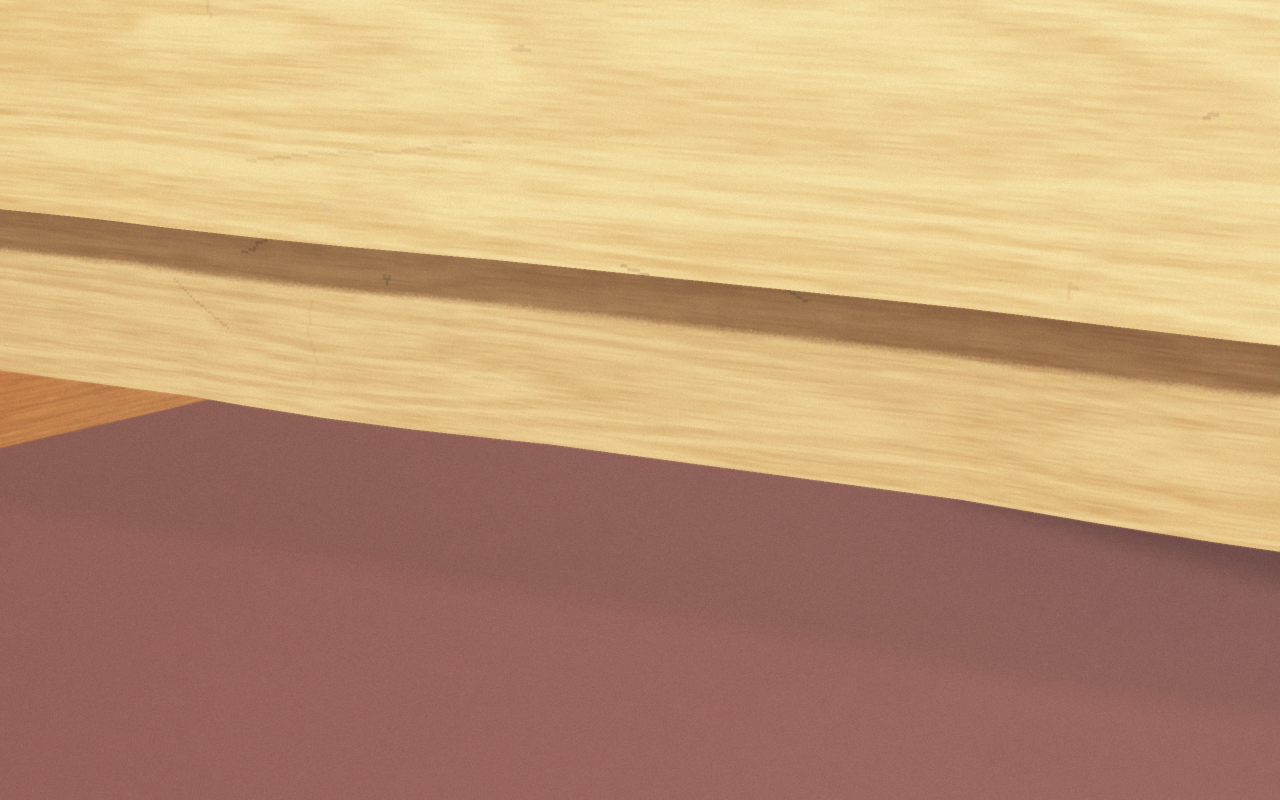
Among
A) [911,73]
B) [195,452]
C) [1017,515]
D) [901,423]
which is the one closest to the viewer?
[911,73]

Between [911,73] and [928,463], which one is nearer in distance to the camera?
[911,73]

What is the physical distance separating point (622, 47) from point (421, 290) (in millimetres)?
56

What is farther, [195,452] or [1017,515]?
[195,452]

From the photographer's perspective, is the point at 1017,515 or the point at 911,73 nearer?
the point at 911,73

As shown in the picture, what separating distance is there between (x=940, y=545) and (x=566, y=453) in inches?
5.44

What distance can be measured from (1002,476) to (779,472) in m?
0.032

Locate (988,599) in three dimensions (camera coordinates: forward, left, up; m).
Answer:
(0.465, -0.098, -0.056)

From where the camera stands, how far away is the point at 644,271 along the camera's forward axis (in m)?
0.216

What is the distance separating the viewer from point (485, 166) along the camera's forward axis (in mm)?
219

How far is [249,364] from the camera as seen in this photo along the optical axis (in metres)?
0.261

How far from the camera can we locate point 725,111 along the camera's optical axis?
0.680 feet

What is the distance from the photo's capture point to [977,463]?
0.754ft

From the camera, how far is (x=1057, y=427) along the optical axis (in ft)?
0.734

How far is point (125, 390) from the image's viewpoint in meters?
3.166

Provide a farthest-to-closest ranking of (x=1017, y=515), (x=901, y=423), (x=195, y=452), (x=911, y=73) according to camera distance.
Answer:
1. (x=195, y=452)
2. (x=1017, y=515)
3. (x=901, y=423)
4. (x=911, y=73)

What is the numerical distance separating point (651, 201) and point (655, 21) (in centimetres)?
2.3

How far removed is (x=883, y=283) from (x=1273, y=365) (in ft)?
0.169

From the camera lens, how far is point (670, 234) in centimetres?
21.3

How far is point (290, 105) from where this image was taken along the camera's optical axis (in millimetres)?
224

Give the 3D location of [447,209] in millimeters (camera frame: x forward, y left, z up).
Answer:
(222, 26, 26)

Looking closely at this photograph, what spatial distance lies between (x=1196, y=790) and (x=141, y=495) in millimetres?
327

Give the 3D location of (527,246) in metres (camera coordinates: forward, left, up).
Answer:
(0.220, 0.015, 0.020)
